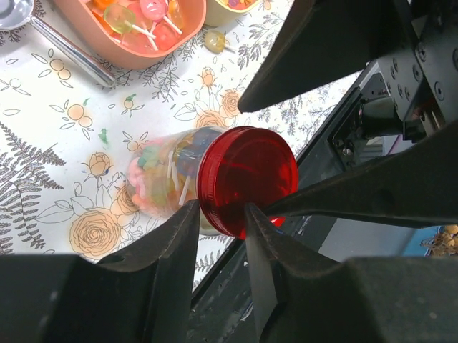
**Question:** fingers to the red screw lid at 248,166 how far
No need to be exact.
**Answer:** The red screw lid at 248,166 is 1 in away.

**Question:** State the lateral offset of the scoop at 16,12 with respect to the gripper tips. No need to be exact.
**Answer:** Should be 5 in to the left.

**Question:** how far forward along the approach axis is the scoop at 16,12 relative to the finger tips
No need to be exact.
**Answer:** About 4 in along the axis.

